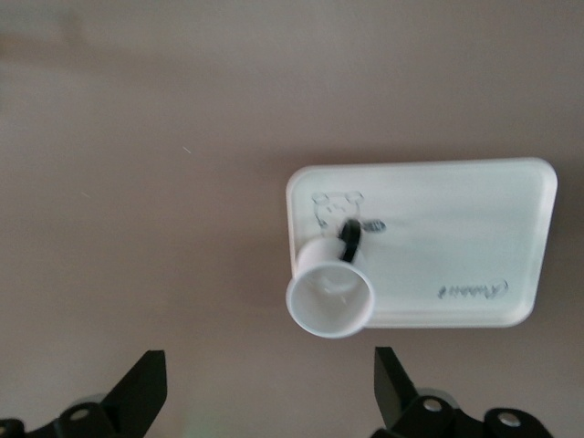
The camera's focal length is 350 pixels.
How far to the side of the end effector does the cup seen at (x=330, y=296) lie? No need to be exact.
Right 2 in
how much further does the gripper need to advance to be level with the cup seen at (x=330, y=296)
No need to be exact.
12 in
